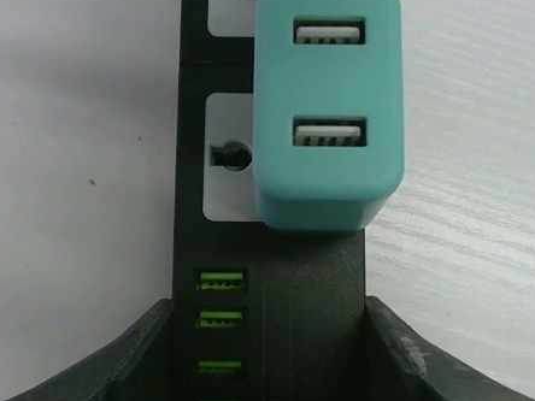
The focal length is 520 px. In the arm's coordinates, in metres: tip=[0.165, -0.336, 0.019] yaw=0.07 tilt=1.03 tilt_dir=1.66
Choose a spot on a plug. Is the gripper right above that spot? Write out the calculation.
Plug: pixel (328, 102)
Spot straight below the gripper: (271, 308)
Offset right in the image ≈ 0.012 m
Offset up in the image ≈ 0.032 m
Image right, in the arm's axes = (cos(yaw), sin(yaw)) = (cos(0.07), sin(0.07)) = (0.998, 0.070)
Image up, in the arm's axes = (-sin(yaw), cos(yaw)) = (-0.070, 0.998)
Move = offset right × image right + offset up × image up = 0.012 × (0.998, 0.070) + 0.032 × (-0.070, 0.998) = (0.010, 0.033) m
Goal = tip + move = (0.165, -0.336) + (0.010, 0.033) = (0.175, -0.303) m
Distance to move = √(0.010² + 0.033²) = 0.034 m
Lined up (within 0.02 m)? 0.034 ≥ 0.02, so no
